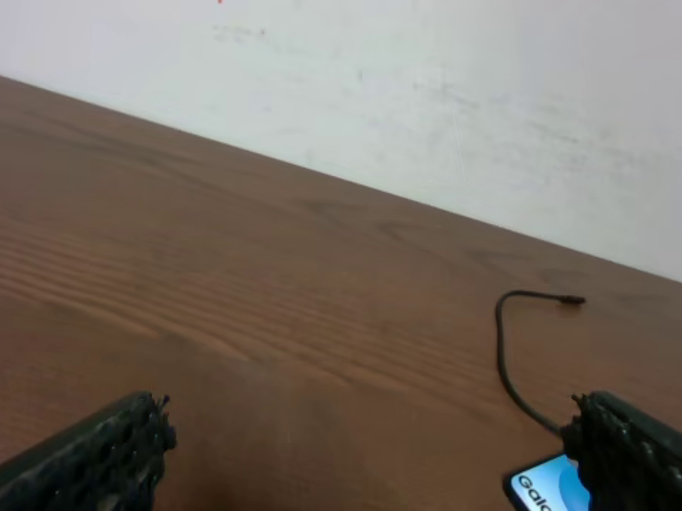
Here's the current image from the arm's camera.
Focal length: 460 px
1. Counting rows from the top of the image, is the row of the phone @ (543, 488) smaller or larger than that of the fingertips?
Larger
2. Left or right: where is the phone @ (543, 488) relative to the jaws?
Right
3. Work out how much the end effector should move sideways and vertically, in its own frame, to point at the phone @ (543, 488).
4.4 inches to the right, then 7.3 inches down
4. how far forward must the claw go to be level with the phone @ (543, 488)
~4.9 inches
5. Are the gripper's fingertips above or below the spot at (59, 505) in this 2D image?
Above
